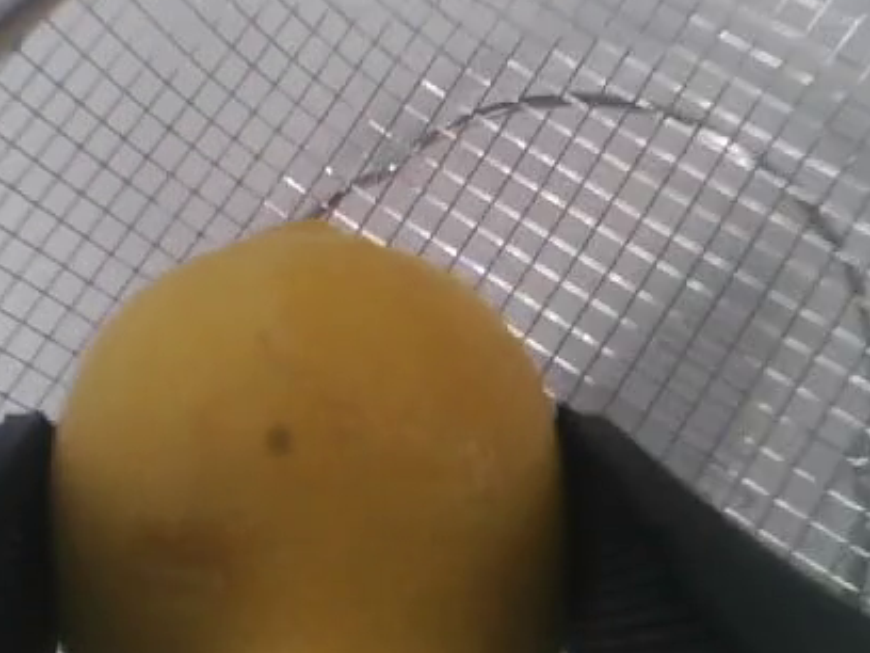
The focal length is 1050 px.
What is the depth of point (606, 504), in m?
0.099
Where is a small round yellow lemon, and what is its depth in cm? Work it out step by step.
Pixel: (305, 459)
Opposite edges: (56, 496), (559, 496)
Size in pixels = 559 − 56 = 503 px
Real size ≈ 5.0 cm
Distance = focal length × real size ÷ size in pixels = 1050 × 5.0 ÷ 503 = 10.4 cm
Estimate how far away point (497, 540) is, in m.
0.099
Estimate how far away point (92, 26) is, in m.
0.173
